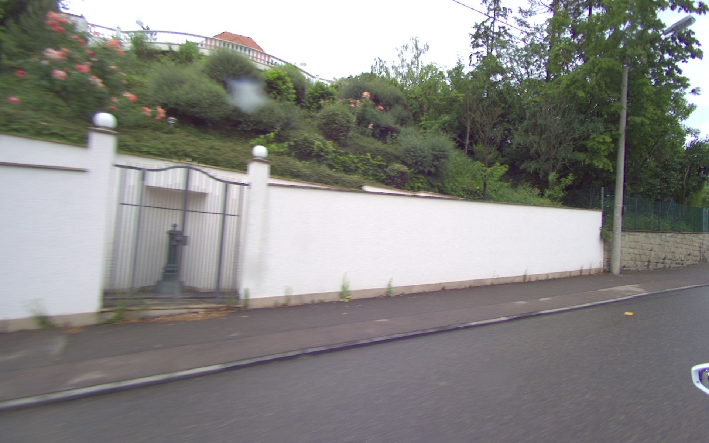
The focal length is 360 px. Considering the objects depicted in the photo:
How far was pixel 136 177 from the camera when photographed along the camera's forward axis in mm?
5993

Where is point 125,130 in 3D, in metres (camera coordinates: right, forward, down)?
(-4.97, 7.81, -1.92)

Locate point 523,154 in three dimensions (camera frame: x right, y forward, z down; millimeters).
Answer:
(7501, 16456, -3042)

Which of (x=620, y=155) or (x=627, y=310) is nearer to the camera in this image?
(x=627, y=310)

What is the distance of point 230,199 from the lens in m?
8.29

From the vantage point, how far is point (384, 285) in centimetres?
846

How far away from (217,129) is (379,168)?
5.58 meters

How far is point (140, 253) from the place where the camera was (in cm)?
769

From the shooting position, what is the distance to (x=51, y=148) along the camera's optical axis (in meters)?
6.64

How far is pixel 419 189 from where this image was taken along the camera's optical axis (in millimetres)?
10871

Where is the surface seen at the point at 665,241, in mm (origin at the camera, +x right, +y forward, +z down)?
(14313, 16862, 771)

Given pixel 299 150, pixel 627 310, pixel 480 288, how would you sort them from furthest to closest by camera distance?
pixel 299 150 > pixel 480 288 > pixel 627 310

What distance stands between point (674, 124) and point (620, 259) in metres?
5.96

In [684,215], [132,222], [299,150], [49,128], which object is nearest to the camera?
[132,222]

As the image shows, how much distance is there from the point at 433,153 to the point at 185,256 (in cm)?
897

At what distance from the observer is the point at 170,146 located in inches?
310

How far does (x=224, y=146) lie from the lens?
8739 millimetres

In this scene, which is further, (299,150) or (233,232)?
(299,150)

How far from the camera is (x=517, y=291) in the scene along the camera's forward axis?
8.93m

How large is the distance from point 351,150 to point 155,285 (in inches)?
306

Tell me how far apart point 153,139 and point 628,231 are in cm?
1720

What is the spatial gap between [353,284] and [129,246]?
4.31 metres

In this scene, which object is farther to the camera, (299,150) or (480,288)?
(299,150)
